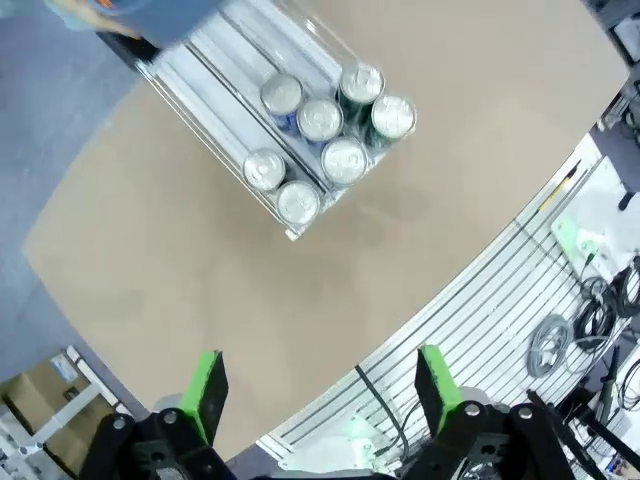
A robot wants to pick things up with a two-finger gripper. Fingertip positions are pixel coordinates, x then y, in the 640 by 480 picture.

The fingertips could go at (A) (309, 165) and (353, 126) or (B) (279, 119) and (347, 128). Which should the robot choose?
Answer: A

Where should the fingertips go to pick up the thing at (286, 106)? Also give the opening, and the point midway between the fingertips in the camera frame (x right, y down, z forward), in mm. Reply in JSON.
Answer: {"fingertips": [[303, 155], [322, 92]], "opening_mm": 83, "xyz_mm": [-11, -143, 415]}

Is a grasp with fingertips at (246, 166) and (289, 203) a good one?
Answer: No

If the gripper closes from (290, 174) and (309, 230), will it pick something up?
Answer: Yes

